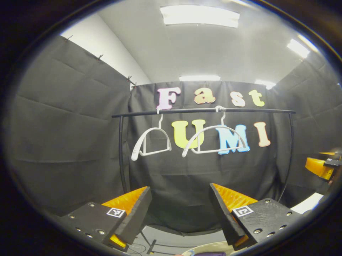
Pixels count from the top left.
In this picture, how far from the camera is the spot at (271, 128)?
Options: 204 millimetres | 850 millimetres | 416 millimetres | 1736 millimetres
850 millimetres

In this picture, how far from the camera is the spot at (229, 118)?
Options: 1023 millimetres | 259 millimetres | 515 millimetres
1023 millimetres

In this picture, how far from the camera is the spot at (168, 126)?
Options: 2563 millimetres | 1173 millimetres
1173 millimetres

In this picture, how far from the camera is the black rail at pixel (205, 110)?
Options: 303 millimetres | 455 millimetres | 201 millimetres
455 millimetres

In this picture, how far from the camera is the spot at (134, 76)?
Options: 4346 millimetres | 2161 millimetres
2161 millimetres

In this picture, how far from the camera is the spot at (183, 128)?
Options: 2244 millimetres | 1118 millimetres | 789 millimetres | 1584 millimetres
1118 millimetres

